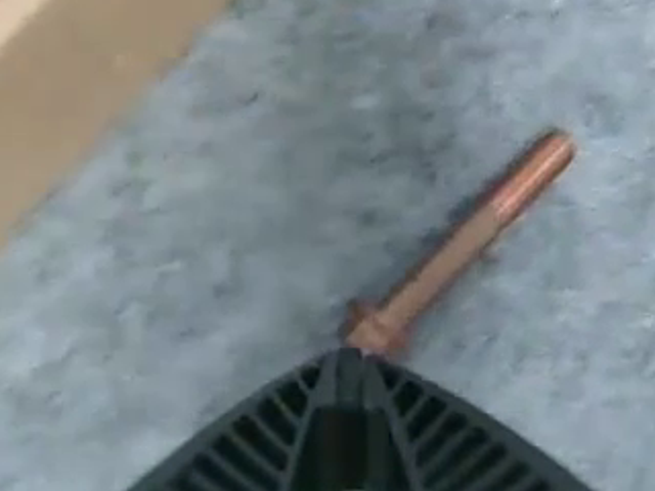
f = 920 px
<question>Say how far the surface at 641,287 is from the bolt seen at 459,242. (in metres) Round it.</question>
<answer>0.05 m</answer>
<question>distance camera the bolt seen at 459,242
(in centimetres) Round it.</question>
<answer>22 cm</answer>
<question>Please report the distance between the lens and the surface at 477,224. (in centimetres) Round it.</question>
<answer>22 cm</answer>
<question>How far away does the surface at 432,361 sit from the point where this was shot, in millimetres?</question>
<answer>227 mm</answer>
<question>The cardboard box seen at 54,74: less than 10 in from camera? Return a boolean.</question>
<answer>true</answer>
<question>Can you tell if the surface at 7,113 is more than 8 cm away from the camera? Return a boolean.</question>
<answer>true</answer>
